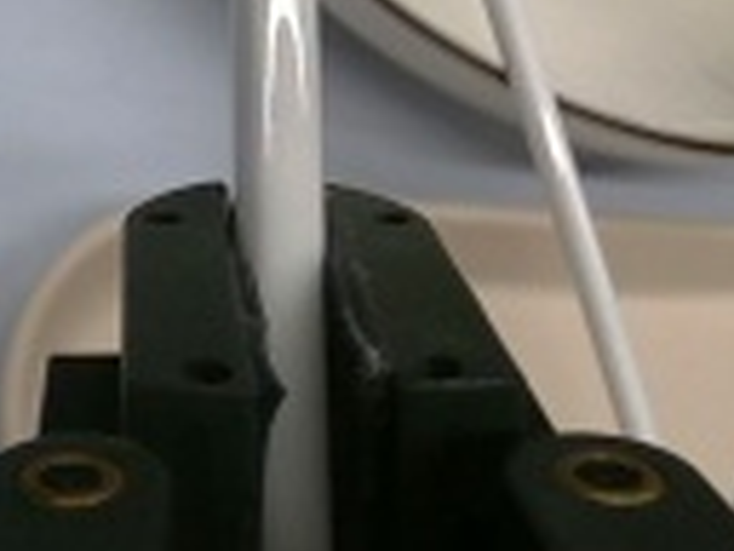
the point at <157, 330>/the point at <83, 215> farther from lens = The point at <83, 215>
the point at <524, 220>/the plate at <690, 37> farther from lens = The plate at <690, 37>
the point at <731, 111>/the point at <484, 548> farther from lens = The point at <731, 111>
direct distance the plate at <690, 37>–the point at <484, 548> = 18.9 cm
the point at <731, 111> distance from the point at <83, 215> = 12.1 cm
